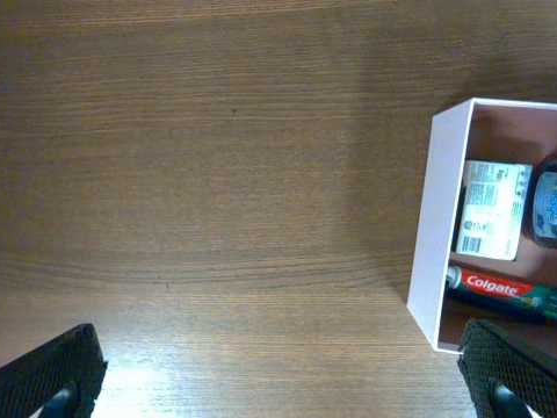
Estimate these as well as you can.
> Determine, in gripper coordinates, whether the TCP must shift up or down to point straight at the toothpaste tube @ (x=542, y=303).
down
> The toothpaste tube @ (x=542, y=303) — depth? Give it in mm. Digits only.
349
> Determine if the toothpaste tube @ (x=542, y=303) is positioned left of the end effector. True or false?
false
